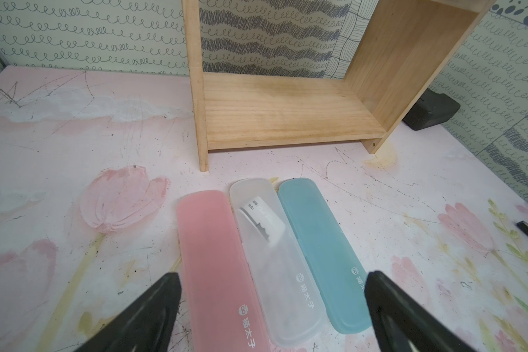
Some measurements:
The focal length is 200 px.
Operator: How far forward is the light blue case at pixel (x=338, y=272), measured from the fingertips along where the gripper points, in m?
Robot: About 0.121 m, forward only.
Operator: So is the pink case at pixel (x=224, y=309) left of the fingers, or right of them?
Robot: Pretty sure it's left.
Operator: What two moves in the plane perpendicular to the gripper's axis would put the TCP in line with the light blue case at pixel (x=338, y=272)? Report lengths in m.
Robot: It's 0.090 m to the right and 0.150 m down in the gripper's frame.
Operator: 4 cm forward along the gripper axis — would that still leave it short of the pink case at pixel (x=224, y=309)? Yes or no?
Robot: Yes.
